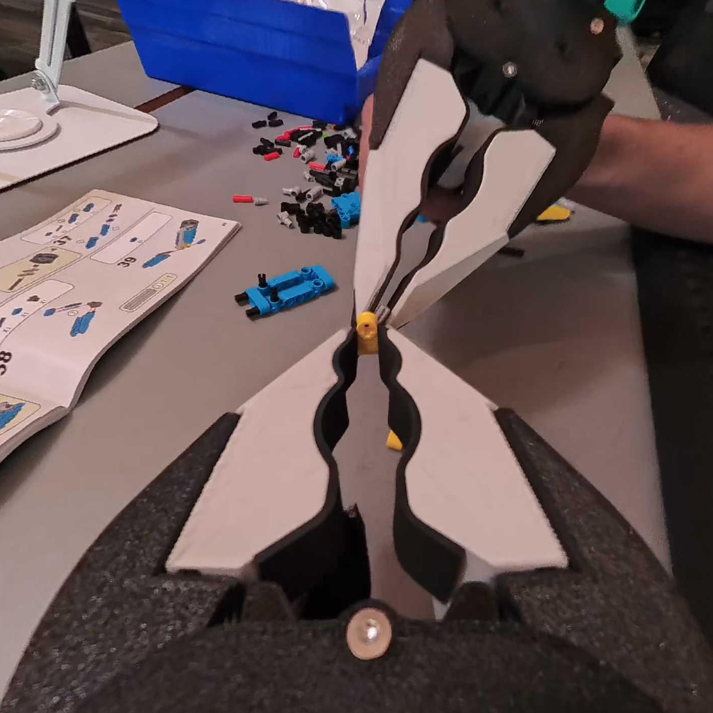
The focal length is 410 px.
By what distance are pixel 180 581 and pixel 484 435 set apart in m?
0.062

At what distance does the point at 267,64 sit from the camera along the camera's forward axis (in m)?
0.454

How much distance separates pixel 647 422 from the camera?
0.228 meters

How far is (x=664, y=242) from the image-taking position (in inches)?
12.86

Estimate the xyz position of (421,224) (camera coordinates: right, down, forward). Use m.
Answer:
(0.057, -0.112, 0.352)

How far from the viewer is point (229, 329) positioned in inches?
10.16

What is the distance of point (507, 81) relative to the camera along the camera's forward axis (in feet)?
0.516

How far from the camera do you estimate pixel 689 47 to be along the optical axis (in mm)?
1039

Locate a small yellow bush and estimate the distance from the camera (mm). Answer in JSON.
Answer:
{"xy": [366, 329], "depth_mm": 143}

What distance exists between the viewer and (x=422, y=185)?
15.2 centimetres

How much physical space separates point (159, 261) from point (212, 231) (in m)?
0.048

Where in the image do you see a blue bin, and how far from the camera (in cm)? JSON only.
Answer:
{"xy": [247, 36], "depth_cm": 44.0}

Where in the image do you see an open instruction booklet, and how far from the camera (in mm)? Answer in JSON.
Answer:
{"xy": [20, 304], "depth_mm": 241}

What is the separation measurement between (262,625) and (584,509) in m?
0.056

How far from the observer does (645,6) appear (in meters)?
2.260

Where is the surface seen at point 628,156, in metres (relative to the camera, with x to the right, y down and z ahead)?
(0.193, -0.141, 0.285)

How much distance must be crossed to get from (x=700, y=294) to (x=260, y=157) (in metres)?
0.391

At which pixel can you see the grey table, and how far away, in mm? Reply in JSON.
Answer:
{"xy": [183, 409], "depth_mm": 218}
